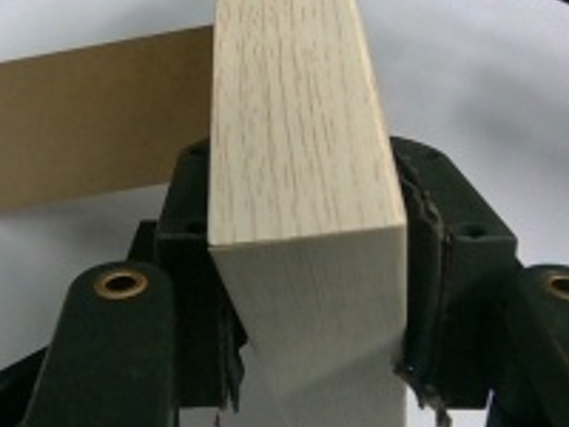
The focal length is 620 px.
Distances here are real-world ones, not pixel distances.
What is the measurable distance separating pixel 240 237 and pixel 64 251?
21.2 cm

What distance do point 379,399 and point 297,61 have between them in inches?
2.09

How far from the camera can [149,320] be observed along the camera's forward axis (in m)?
0.068

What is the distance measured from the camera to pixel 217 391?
0.084 m

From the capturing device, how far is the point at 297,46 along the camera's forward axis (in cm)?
8.6

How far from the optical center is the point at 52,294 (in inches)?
9.77

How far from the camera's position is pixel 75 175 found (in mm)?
236

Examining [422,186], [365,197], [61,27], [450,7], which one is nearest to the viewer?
[365,197]

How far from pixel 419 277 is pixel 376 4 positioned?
1.284ft

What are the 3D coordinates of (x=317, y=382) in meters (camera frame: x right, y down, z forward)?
(0.005, 0.025, 0.092)

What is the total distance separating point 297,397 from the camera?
0.095 metres

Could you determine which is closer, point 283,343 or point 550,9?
point 283,343

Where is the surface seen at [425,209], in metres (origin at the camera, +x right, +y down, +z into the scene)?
(0.019, -0.001, 0.087)

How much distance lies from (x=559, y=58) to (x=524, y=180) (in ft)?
0.480

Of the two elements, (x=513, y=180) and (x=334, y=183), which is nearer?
(x=334, y=183)

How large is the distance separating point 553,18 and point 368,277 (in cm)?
48.9

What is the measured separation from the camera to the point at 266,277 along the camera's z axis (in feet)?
0.238

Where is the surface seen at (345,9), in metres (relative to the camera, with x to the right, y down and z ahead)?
(0.009, -0.030, 0.090)

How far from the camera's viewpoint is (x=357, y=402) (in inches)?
3.87

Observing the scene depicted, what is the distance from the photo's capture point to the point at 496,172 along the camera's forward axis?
36.0 cm

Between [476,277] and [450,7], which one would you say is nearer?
[476,277]

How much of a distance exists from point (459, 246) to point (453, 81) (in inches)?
13.73

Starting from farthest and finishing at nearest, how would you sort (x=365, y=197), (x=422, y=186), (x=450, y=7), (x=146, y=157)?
(x=450, y=7) > (x=146, y=157) > (x=422, y=186) > (x=365, y=197)
